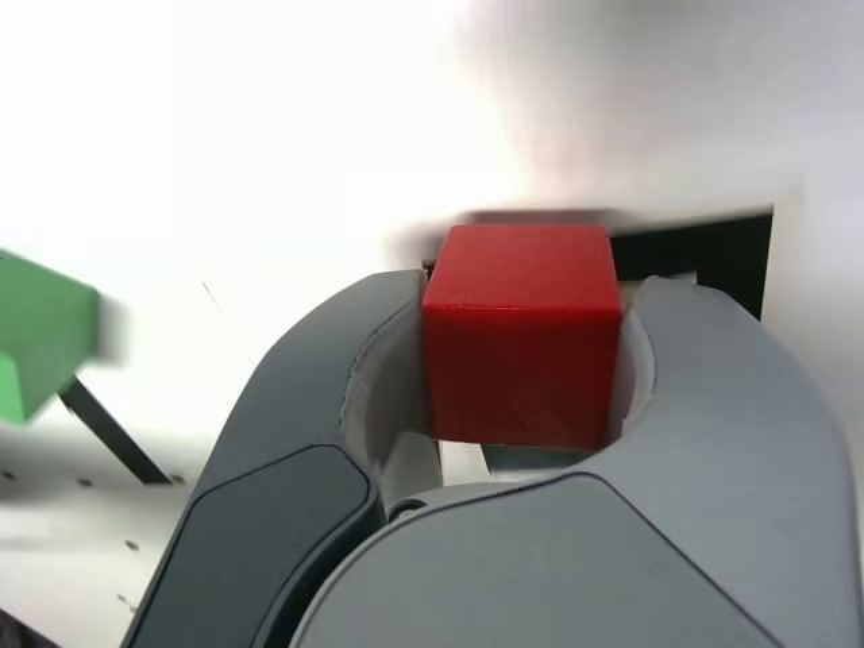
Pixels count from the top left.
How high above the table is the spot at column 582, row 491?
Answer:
10.1 centimetres.
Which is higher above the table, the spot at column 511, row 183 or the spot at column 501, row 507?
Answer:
The spot at column 501, row 507.
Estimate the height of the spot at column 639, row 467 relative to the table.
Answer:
9.7 centimetres.
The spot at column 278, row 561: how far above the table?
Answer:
11.2 centimetres.
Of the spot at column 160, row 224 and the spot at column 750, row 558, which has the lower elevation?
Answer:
The spot at column 160, row 224.
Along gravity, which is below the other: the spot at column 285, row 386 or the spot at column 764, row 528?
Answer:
The spot at column 285, row 386.
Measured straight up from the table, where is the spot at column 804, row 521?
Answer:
10.3 centimetres.
